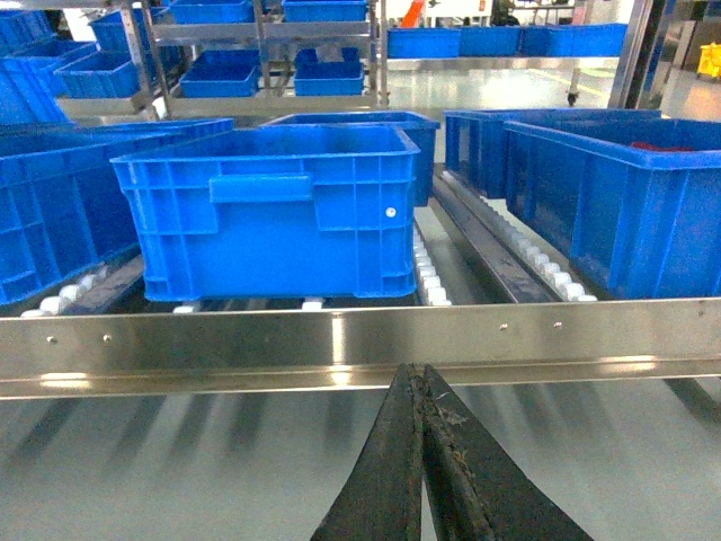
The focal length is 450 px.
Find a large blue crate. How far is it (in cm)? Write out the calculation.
Pixel: (274, 211)
Endpoints: (133, 215), (412, 210)
Span in the image = √((412 − 133)² + (215 − 210)²) = 279 px
True span ≈ 29.7 cm
Distance from the camera = focal length × true span ÷ span in the image = 450 × 29.7 ÷ 279 = 47.9 cm
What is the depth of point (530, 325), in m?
0.464
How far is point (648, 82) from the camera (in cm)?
107.1
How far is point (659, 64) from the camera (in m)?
1.055
